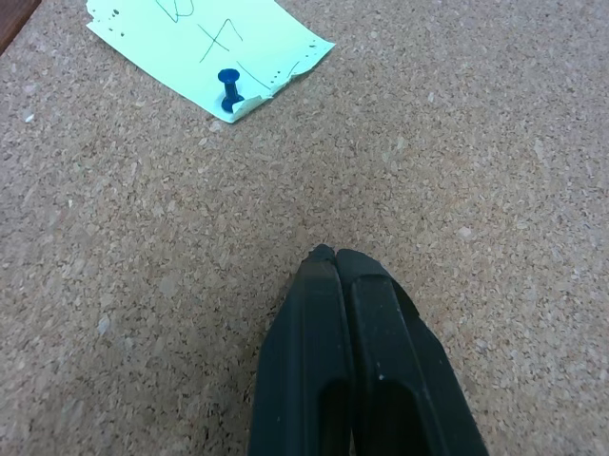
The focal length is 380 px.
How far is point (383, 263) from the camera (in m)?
0.108
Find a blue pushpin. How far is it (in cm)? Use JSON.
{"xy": [229, 75], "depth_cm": 11.6}
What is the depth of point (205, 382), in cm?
9.1
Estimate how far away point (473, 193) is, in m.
0.120
